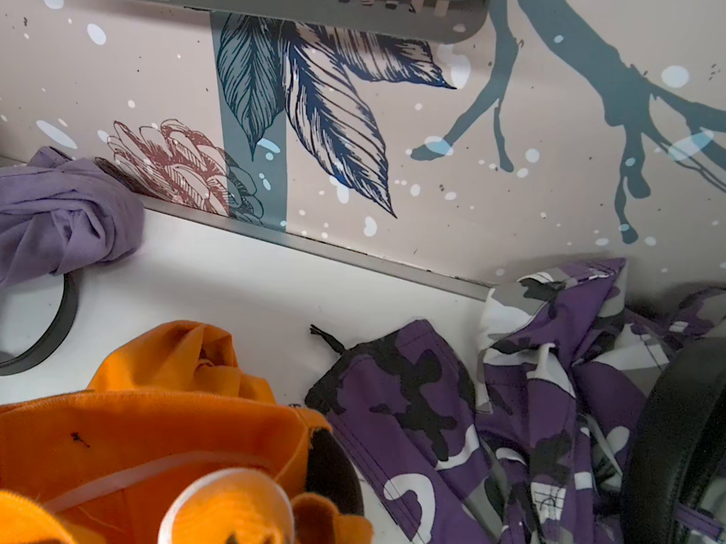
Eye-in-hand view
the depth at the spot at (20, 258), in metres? About 0.446 m from the camera.
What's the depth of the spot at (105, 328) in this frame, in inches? Maybe 19.5 in.
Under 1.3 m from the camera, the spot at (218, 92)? Yes.
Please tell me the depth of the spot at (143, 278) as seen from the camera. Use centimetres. 54.5 cm or so.
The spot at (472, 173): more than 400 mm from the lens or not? Yes.
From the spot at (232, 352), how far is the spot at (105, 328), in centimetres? It's about 18.4 cm.
